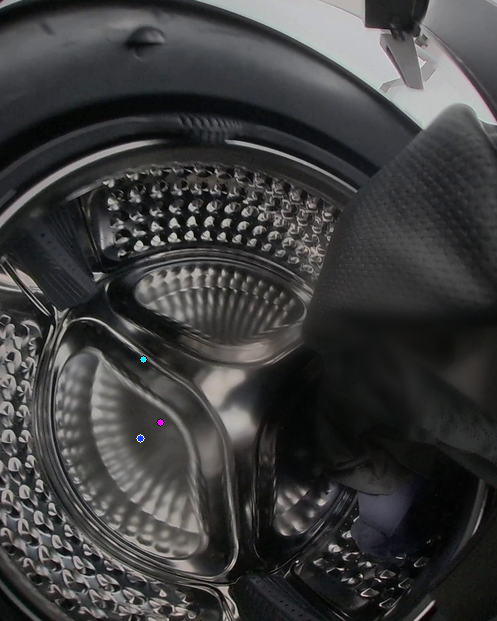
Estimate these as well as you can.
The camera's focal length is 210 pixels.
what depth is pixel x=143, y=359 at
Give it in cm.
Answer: Estimated at 21.7 cm.
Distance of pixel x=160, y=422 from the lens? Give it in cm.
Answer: Roughly 19.2 cm from the viewpoint.
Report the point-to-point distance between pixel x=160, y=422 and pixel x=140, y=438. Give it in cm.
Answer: Roughly 3.1 cm in a straight line.
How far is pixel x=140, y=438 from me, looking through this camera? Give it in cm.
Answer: Somewhere near 18.4 cm.
